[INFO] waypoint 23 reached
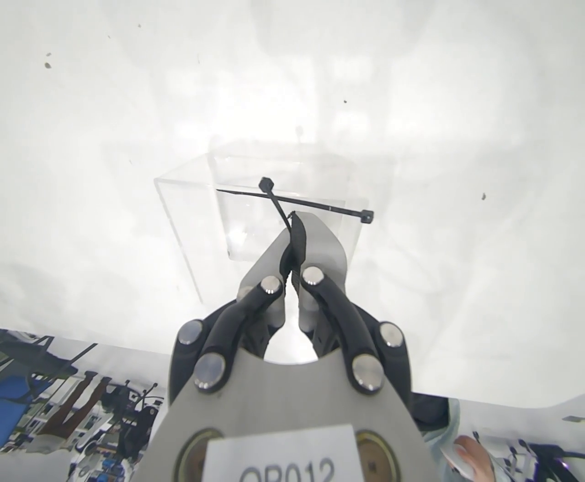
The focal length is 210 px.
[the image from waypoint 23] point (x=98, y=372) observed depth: 265.2 centimetres.
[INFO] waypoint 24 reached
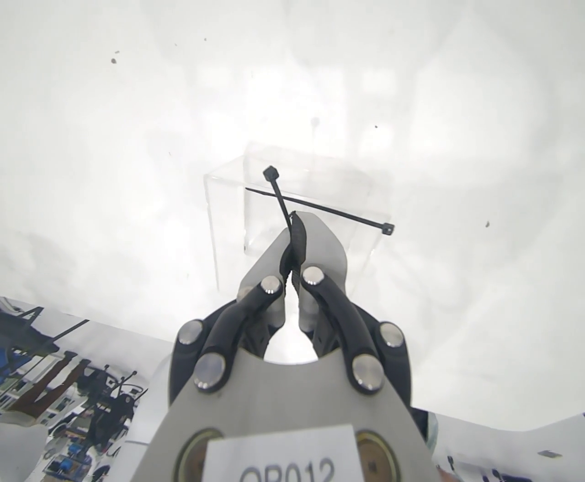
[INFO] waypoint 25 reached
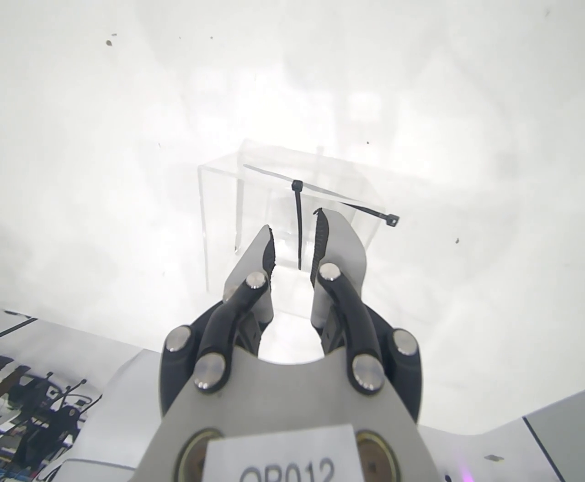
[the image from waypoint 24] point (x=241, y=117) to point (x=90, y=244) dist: 24.4 centimetres.
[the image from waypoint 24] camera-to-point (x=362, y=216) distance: 14.3 centimetres.
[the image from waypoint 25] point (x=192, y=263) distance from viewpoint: 20.1 centimetres.
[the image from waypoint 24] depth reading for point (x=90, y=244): 22.7 centimetres.
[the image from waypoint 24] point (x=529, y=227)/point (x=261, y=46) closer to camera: Point (x=261, y=46).
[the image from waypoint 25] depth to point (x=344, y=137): 12.0 centimetres.
